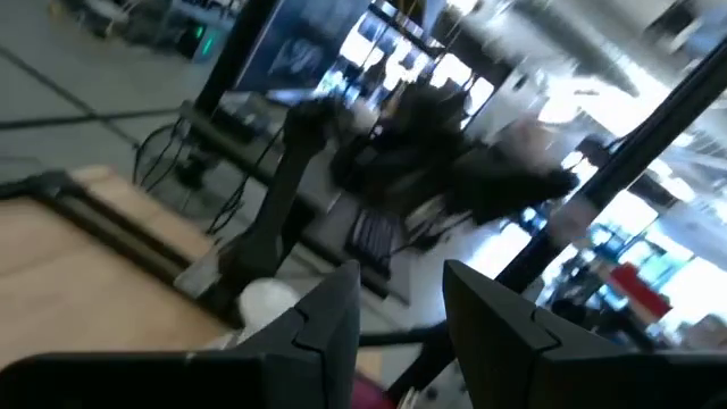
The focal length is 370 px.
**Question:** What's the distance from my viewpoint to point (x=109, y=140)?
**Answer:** Around 234 cm

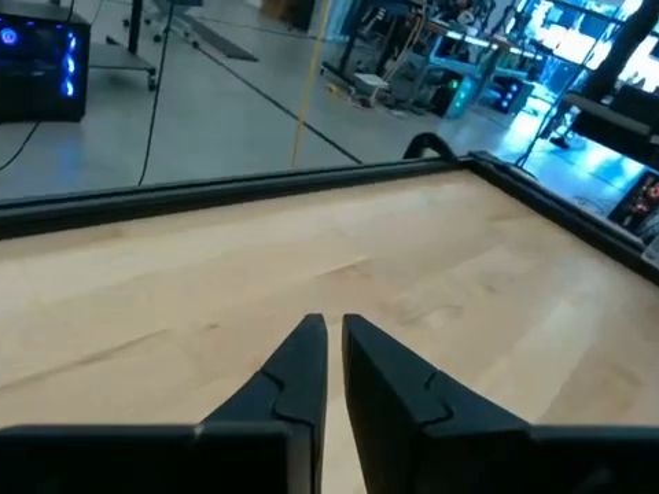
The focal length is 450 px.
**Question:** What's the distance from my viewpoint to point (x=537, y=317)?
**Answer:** Around 46 cm

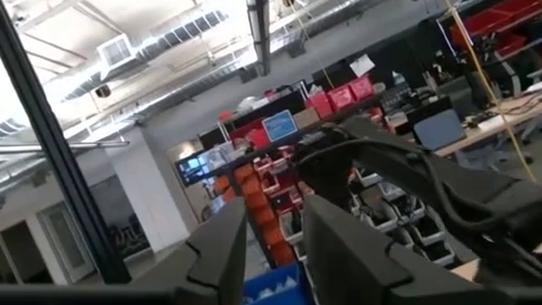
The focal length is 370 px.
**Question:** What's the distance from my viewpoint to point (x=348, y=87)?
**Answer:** Around 236 cm

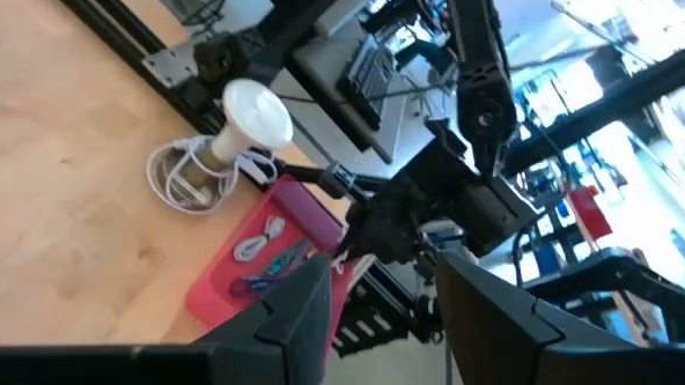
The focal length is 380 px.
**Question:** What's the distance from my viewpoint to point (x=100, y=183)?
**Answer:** Around 43 cm

